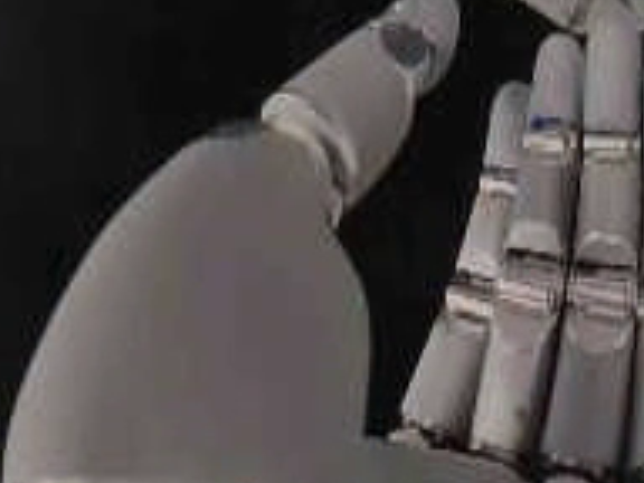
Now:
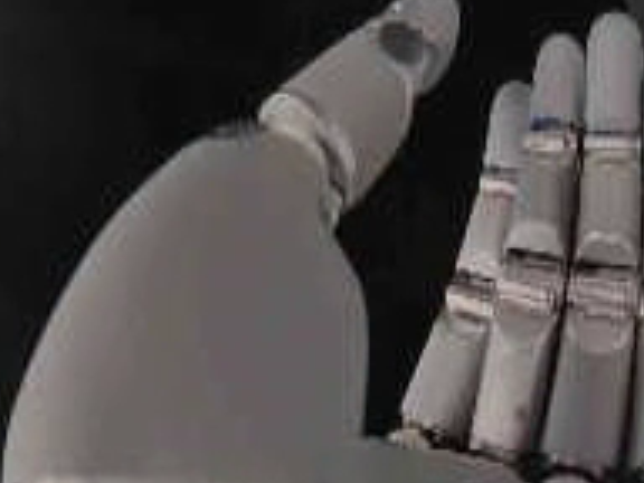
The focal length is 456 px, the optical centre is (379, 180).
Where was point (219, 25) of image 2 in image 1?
[216, 1]
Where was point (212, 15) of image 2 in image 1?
out of view
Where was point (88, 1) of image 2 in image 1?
out of view
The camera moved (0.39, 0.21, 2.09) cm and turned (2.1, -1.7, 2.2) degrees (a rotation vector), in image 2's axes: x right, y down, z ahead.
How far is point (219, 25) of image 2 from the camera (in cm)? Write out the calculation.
Same point in image 1: (216, 1)
Lens distortion: too large to triangulate
Depth ≈ 75.0 cm
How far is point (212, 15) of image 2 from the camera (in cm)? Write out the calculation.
Same point in image 1: out of view, so can't triangulate
Depth ≈ 75.8 cm
